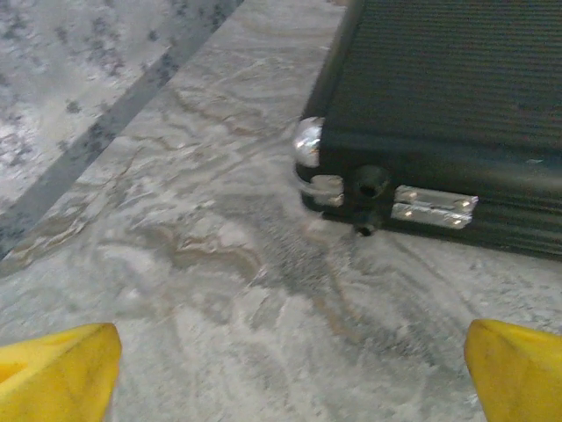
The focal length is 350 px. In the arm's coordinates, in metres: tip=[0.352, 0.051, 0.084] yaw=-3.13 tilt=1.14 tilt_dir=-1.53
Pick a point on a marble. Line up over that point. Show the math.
Marble: at (252, 309)
Where the gripper would land: (296, 393)
Offset right in the picture ≈ -0.022 m
Offset up in the picture ≈ 0.038 m
Picture right, in the arm's axes = (cos(yaw), sin(yaw)) = (cos(-3.13), sin(-3.13)) = (-1.000, -0.012)
Picture up, in the arm's axes = (-sin(yaw), cos(yaw)) = (0.012, -1.000)
Move = offset right · picture right + offset up · picture up = -0.022 · (-1.000, -0.012) + 0.038 · (0.012, -1.000) = (0.022, -0.038) m
Target = tip + move = (0.352, 0.051) + (0.022, -0.038) = (0.374, 0.013) m
Length of the move = √(0.022² + (-0.038)²) = 0.044 m
Lined up before moving (within 0.02 m)? 0.044 ≥ 0.02, so no
